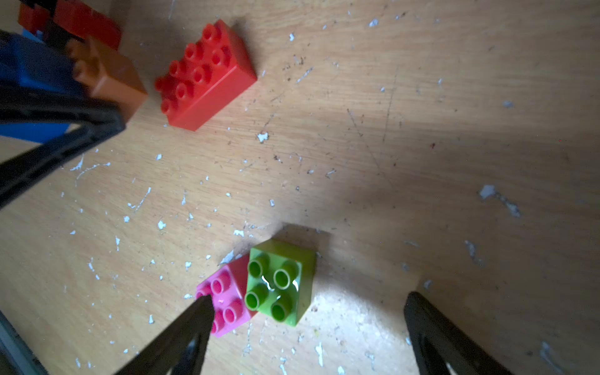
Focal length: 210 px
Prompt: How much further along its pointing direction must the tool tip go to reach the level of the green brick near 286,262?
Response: I'd say 1.6 centimetres.

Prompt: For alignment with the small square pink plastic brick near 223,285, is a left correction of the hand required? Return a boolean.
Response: True

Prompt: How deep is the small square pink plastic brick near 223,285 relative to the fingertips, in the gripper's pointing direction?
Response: Around 1.9 centimetres forward.

